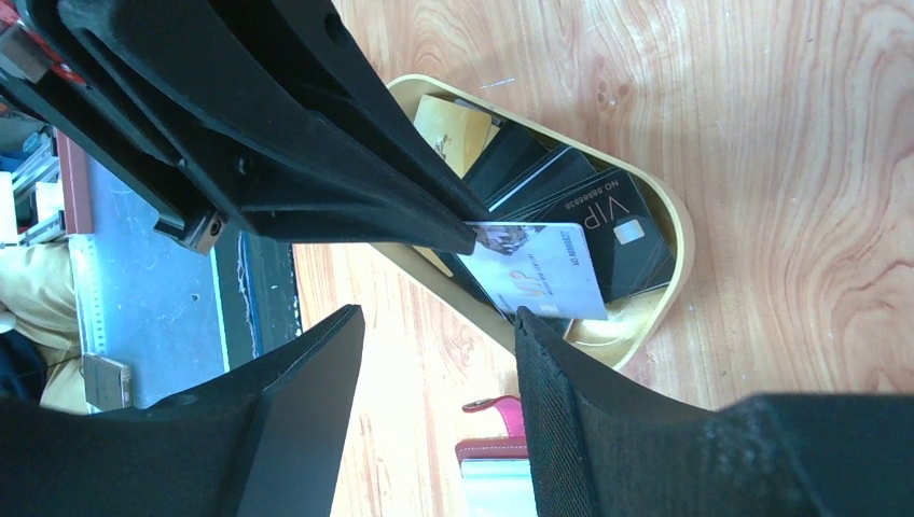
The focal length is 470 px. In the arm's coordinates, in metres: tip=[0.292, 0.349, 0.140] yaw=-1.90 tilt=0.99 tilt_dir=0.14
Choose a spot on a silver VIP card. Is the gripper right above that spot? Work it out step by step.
Silver VIP card: at (528, 264)
Going straight down, the gripper lands at: (528, 297)
Error right in the image ~ 0.008 m
Error up in the image ~ 0.016 m
Image right, in the arm's axes = (cos(yaw), sin(yaw)) = (cos(-1.90), sin(-1.90)) = (-0.323, -0.946)
Image up, in the arm's axes = (-sin(yaw), cos(yaw)) = (0.946, -0.323)
Move = error right * image right + error up * image up = 0.008 * (-0.323, -0.946) + 0.016 * (0.946, -0.323) = (0.013, -0.013) m
Goal = tip + move = (0.292, 0.349) + (0.013, -0.013) = (0.305, 0.336) m
Length of the move = sqrt(0.013**2 + (-0.013)**2) = 0.018 m
Lined up (within 0.02 m)? 0.018 < 0.02, so yes
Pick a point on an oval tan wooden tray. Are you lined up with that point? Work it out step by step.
Oval tan wooden tray: at (610, 338)
Going straight down, the gripper lands at: (528, 297)
Error right in the image ~ 0.025 m
Error up in the image ~ -0.022 m
Image right, in the arm's axes = (cos(yaw), sin(yaw)) = (cos(-1.90), sin(-1.90)) = (-0.323, -0.946)
Image up, in the arm's axes = (-sin(yaw), cos(yaw)) = (0.946, -0.323)
Move = error right * image right + error up * image up = 0.025 * (-0.323, -0.946) + (-0.022) * (0.946, -0.323) = (-0.029, -0.017) m
Goal = tip + move = (0.292, 0.349) + (-0.029, -0.017) = (0.263, 0.332) m
Length of the move = sqrt((-0.029)**2 + (-0.017)**2) = 0.034 m
Lined up (within 0.02 m)? 0.034 >= 0.02, so no
